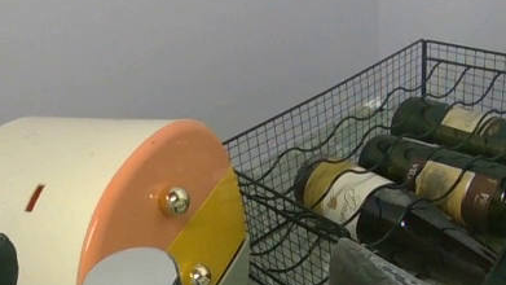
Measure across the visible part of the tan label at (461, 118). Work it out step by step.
True span ≈ 4.7 cm
Edges: (446, 115), (486, 125)
Apparent span = sqrt((486 - 446)^2 + (125 - 115)^2) = 41 px
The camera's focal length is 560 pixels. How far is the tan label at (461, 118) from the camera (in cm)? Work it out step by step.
Depth = focal length * true span / apparent span = 560 * 4.7 / 41 = 64.2 cm
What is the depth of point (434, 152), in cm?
62.9
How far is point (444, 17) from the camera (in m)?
0.793
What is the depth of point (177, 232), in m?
0.425
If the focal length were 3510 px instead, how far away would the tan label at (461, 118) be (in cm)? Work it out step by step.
Depth = focal length * true span / apparent span = 3510 * 4.7 / 41 = 402.4 cm
